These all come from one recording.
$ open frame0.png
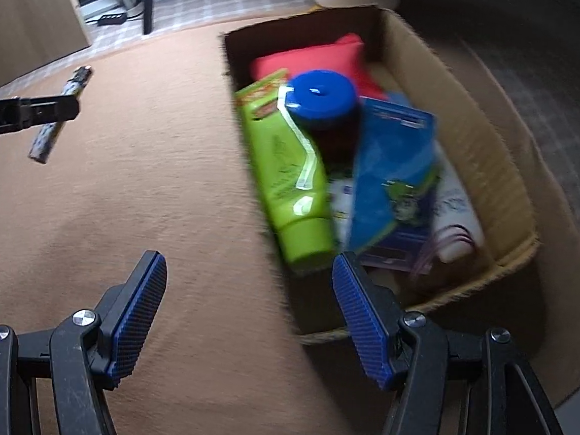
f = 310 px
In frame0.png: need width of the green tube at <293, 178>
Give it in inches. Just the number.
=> 1.8
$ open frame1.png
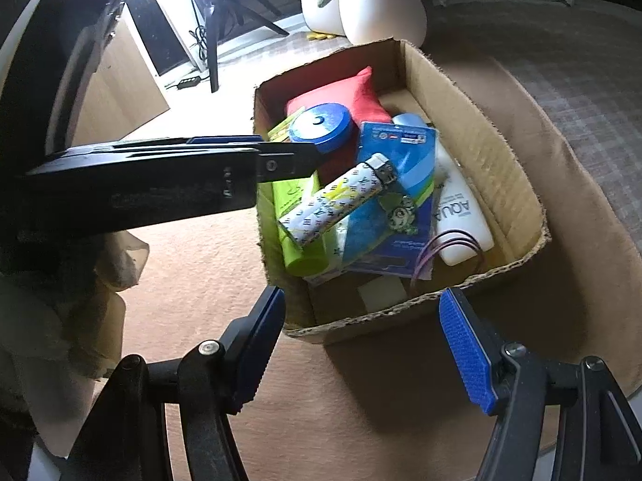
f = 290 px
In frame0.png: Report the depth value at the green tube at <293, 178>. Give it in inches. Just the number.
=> 7.2
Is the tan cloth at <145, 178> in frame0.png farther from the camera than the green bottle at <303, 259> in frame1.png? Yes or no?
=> yes
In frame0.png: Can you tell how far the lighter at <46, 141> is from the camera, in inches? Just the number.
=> 7.4
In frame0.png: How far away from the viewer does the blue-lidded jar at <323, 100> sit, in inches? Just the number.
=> 7.5
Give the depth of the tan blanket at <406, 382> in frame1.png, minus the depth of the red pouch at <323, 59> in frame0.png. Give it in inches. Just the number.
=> -2.3
